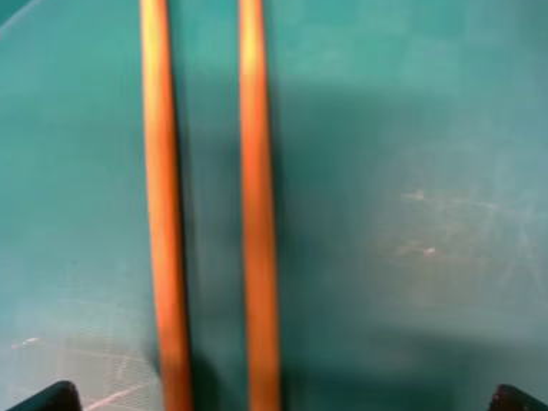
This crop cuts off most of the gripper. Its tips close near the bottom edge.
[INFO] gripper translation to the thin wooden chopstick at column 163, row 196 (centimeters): 3 to the left; 3 up; 3 forward
